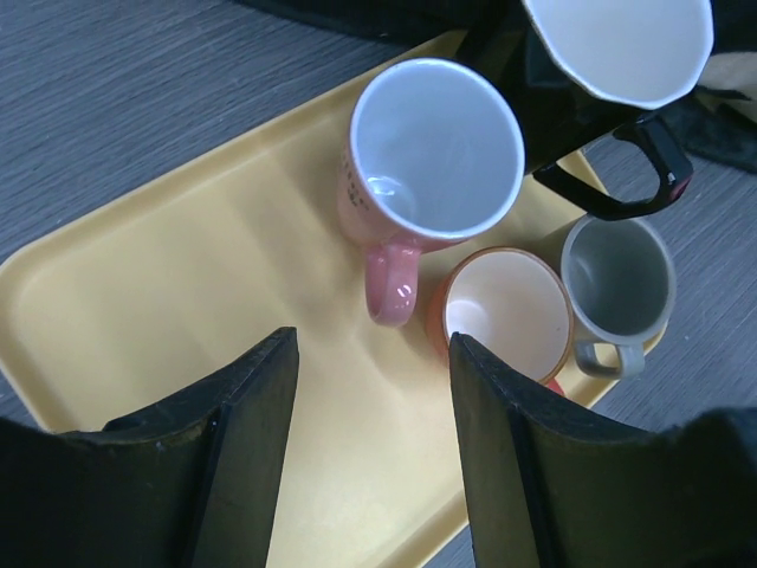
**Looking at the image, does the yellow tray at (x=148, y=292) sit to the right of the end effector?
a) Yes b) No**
b)

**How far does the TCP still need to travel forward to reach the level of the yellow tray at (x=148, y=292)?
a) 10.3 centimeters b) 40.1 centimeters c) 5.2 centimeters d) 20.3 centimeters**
c)

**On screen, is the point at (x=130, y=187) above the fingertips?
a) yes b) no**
a)

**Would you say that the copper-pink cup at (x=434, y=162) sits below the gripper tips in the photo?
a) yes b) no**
b)

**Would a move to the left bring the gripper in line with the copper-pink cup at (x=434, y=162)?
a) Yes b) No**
b)

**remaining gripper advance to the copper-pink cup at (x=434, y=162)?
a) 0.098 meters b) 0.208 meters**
a)

